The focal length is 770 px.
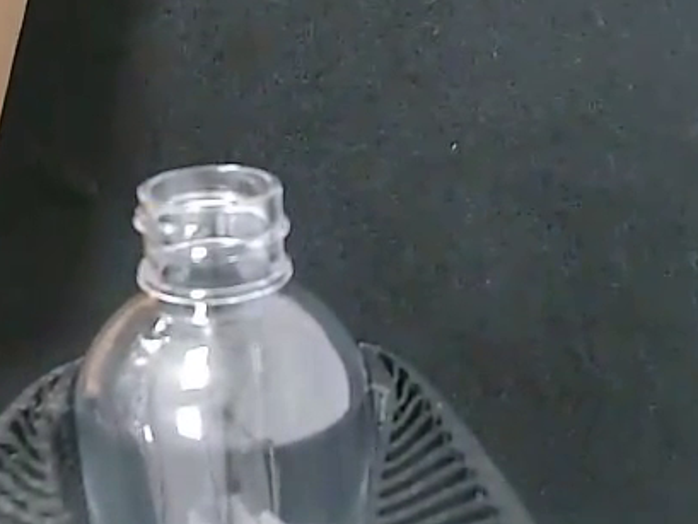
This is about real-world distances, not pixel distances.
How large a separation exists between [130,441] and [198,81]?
143 millimetres

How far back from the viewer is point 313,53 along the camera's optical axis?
9.45 inches

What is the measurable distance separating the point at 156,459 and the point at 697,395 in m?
0.17

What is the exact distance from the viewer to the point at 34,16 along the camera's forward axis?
218 mm

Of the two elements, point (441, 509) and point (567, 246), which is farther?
point (567, 246)

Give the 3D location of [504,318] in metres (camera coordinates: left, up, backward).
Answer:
(-0.043, -0.016, -0.220)

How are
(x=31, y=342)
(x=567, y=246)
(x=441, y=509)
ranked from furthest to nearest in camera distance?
(x=567, y=246)
(x=31, y=342)
(x=441, y=509)

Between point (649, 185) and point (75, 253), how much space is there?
172 mm

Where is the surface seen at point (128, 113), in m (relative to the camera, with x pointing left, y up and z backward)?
(0.062, 0.042, -0.216)

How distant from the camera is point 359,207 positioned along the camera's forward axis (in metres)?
0.22

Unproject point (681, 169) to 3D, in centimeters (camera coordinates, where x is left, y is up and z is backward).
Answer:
(-10.3, 2.8, -25.4)

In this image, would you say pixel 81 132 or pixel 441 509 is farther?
pixel 81 132

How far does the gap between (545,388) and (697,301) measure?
0.06 meters

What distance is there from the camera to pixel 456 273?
222 millimetres

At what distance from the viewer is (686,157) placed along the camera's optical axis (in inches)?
10.10

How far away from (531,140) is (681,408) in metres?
0.09

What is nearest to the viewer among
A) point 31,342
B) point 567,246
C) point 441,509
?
point 441,509

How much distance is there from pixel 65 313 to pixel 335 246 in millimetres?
75

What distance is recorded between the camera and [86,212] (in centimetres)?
20.2

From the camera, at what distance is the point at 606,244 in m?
0.24

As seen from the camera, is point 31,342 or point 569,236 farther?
point 569,236

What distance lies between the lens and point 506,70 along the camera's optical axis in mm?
255

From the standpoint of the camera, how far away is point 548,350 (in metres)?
0.22
